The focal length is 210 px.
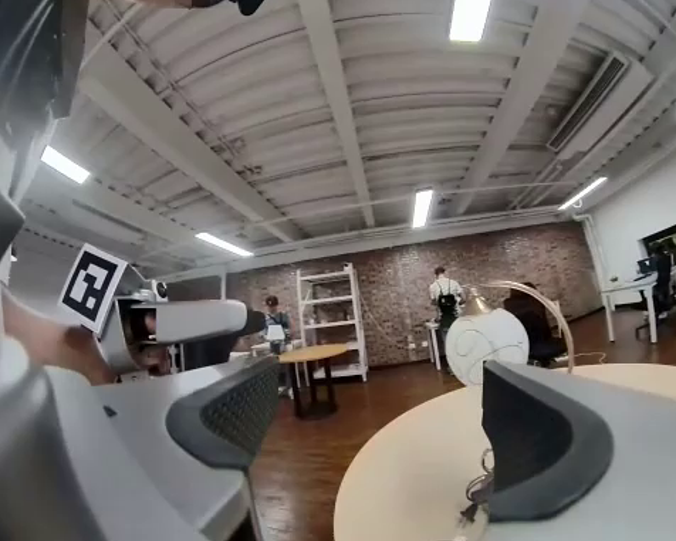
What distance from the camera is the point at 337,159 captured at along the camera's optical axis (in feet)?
8.250

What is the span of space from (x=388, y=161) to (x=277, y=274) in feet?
11.131

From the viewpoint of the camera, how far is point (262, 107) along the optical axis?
1.687 m

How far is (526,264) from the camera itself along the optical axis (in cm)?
356.5

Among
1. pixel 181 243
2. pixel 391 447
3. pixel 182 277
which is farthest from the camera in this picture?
pixel 182 277

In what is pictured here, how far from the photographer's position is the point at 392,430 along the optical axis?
0.596 m

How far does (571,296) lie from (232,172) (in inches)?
272.08

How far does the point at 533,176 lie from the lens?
105.61 inches

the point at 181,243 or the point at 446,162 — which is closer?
the point at 446,162

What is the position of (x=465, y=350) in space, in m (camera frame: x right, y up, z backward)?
(0.176, -0.117, -0.263)

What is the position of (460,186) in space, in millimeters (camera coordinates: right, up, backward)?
(2070, 1437, -3107)

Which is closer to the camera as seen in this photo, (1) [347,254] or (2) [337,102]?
(2) [337,102]

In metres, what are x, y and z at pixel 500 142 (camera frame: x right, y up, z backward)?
(1.806, 1.463, -1.753)

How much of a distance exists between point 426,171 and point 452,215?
58.07 inches

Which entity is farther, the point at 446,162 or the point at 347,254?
the point at 347,254

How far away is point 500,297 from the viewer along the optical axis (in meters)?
3.619

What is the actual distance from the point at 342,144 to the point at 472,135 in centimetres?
166.5

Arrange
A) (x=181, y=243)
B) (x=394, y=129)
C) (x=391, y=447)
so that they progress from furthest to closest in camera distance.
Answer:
(x=181, y=243) → (x=394, y=129) → (x=391, y=447)

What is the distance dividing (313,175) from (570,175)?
4296 mm

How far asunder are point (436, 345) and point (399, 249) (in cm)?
203.7

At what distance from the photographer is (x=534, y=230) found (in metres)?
3.612

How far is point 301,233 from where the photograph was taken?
4.681 meters

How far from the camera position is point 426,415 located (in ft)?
2.085
